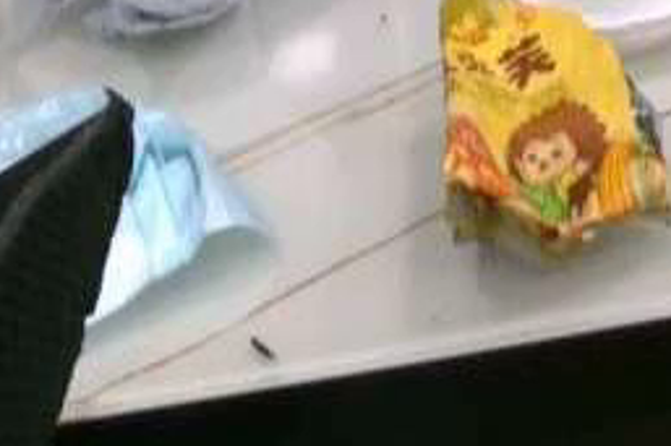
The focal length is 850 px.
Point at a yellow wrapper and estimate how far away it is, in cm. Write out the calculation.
Location: (552, 136)
Endpoints: (443, 105), (647, 101)
Apparent span = √((647 - 443)² + (105 - 101)²) = 204 px
True span ≈ 6.8 cm
Depth = focal length · true span / apparent span = 850 · 6.8 / 204 = 28.3 cm
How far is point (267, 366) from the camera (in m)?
0.256
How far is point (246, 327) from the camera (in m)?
0.269
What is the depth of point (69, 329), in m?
0.098
